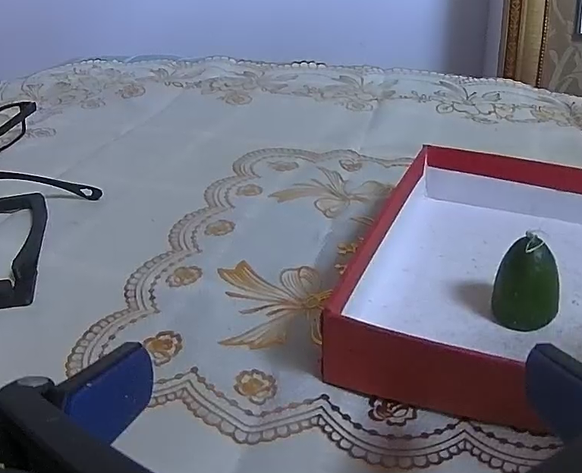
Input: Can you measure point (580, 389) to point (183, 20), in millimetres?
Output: I get 968 millimetres.
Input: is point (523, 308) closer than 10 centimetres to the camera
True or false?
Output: false
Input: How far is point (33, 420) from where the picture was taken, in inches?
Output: The camera is 3.1 inches from point (33, 420).
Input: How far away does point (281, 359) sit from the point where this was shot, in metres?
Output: Approximately 0.222 metres.
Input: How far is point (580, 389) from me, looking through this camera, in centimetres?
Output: 9.8 centimetres.
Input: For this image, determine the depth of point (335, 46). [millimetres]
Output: Close to 942 millimetres.
